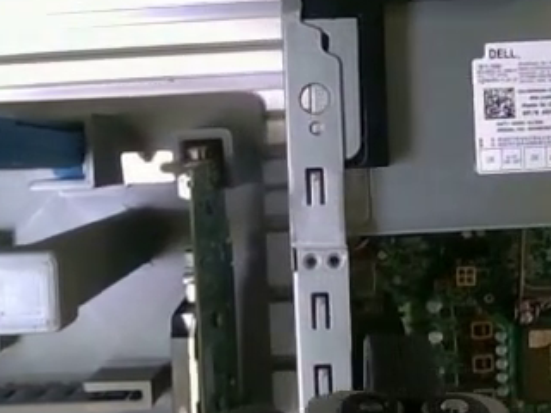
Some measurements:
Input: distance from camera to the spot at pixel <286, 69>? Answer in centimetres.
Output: Its depth is about 20.4 centimetres.
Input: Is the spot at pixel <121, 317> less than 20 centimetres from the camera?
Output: No.
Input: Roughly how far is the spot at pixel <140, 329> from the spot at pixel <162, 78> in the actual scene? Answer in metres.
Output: My estimate is 0.139 metres.
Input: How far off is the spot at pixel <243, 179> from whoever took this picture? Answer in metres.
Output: It's roughly 0.377 metres from the lens.
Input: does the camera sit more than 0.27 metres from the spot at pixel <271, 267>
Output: Yes.
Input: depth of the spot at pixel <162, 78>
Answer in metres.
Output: About 0.381 metres from the camera.
